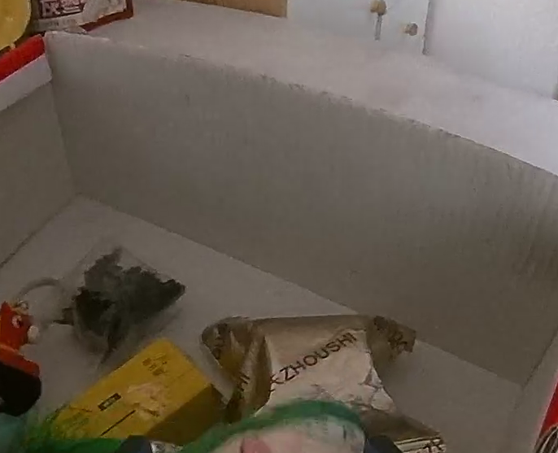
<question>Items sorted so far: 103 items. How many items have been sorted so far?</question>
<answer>A total of 103 items have been sorted so far.</answer>
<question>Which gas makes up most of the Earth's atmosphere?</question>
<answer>Nitrogen.</answer>
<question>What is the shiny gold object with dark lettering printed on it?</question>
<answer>A gold packet.</answer>
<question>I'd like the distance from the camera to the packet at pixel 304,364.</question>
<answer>About 8.5 inches.</answer>
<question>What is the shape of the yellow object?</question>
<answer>The yellow object is a rectangular block shape.</answer>
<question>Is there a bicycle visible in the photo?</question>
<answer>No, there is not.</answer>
